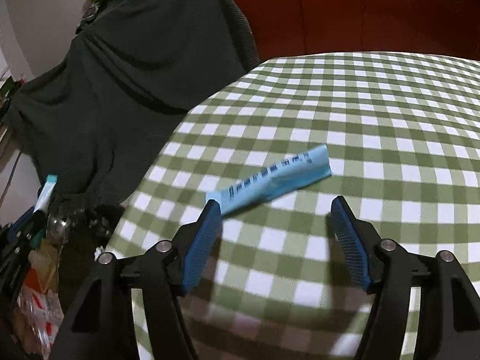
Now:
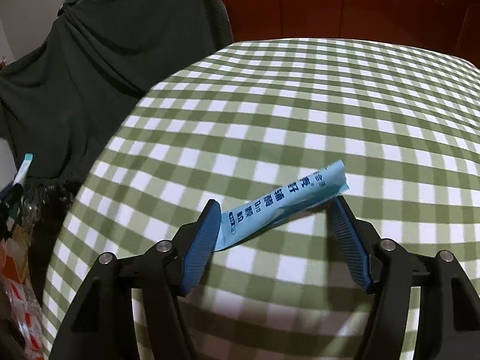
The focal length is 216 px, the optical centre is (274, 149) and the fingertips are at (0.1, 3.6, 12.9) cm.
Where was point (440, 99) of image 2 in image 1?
[460, 107]
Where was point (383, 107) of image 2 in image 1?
[402, 123]
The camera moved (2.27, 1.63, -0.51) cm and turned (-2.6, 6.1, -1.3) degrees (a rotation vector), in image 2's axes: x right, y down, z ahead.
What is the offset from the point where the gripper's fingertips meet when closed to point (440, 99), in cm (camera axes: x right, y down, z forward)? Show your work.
In image 1: (460, 107)
Lens distortion: too large to triangulate
Depth ~ 20.2 cm
Right of the camera ~ 20.4 cm
Down from the camera ~ -6.2 cm
From the fingertips = (right, down, depth) - fingertips = (20.4, -6.2, 20.2) - (0.1, 3.6, 12.9) = (20.3, -9.8, 7.3) cm
Is that point where the fingertips would close? no
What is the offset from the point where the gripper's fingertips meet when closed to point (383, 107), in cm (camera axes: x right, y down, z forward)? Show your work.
In image 1: (402, 123)
Lens distortion: too large to triangulate
Depth ~ 17.1 cm
Right of the camera ~ 9.6 cm
Down from the camera ~ -3.7 cm
From the fingertips = (right, down, depth) - fingertips = (9.6, -3.7, 17.1) - (0.1, 3.6, 12.9) = (9.5, -7.3, 4.2) cm
Is that point where the fingertips would close? no
